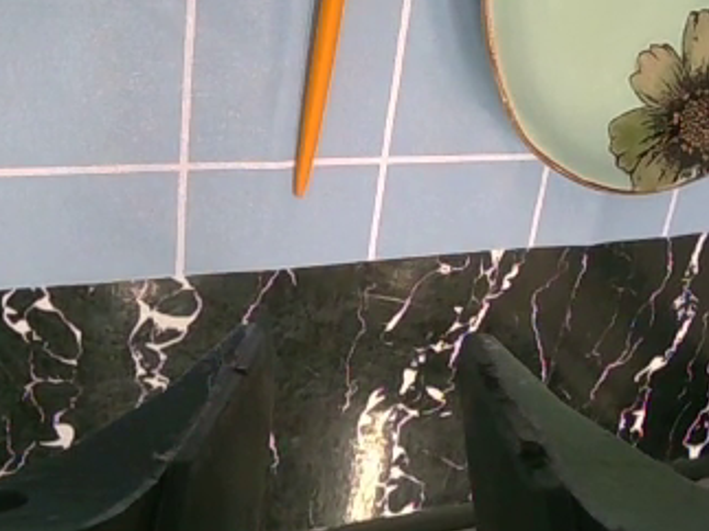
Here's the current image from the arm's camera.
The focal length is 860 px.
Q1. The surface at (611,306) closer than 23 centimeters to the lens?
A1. no

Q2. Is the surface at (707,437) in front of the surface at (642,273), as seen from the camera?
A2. no

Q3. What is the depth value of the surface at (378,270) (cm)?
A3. 37.8

